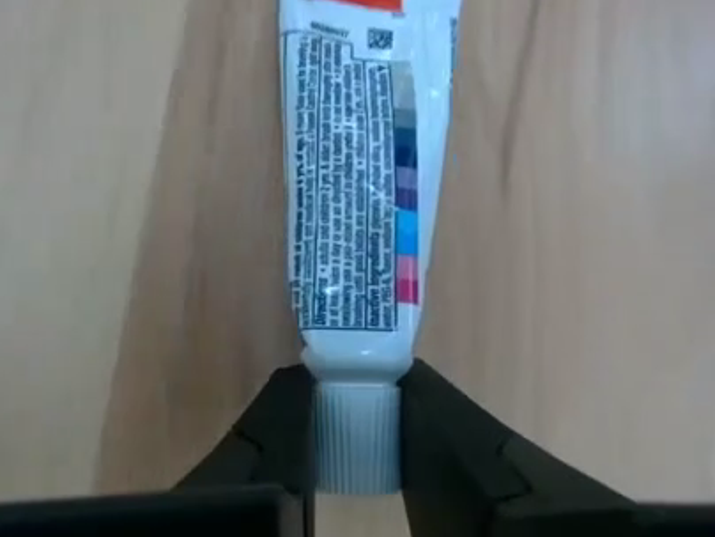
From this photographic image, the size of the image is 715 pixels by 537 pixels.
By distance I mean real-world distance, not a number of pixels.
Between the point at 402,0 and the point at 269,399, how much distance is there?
3.04 inches

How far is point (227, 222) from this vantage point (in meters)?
0.105

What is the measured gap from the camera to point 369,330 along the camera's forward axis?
90 millimetres

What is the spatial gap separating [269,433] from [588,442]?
0.088 m

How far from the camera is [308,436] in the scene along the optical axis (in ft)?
0.248

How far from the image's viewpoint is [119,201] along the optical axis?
9.9 centimetres

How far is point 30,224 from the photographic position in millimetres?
94

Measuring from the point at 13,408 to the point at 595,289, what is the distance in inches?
4.73

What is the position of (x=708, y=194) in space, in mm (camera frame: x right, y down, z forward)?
(82, -17, 142)

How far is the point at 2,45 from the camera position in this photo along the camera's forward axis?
0.302 feet

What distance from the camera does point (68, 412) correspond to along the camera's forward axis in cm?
9.6

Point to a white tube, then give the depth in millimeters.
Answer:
(354, 151), 100 millimeters

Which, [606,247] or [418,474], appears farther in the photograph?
[606,247]

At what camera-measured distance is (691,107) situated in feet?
0.459

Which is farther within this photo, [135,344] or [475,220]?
[475,220]

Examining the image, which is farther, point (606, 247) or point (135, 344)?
point (606, 247)

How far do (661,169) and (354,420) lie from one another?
9.6 cm

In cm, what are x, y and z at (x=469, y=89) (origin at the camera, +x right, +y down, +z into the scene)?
(2.3, -3.7, 12.1)
